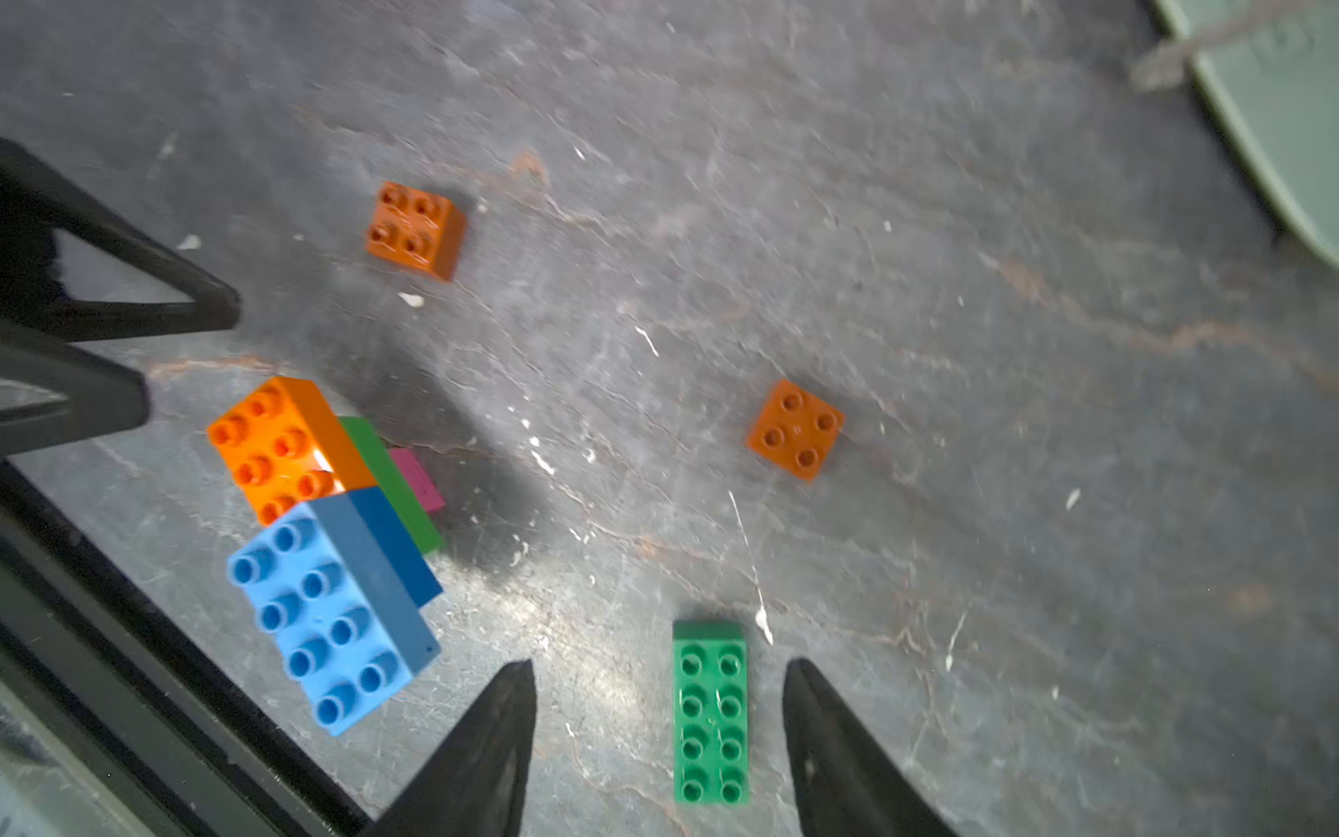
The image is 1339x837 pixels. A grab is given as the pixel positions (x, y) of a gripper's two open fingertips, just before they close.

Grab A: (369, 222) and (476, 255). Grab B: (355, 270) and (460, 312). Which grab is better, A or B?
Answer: A

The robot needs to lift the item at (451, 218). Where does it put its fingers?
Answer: [[400, 322], [447, 156]]

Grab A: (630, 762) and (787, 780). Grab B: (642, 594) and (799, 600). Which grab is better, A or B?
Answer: A

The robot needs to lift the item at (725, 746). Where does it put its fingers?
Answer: [[650, 700], [767, 702]]

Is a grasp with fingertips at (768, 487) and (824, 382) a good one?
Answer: Yes

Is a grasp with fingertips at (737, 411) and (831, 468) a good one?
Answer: Yes

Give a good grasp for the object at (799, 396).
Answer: [[737, 400], [841, 462]]

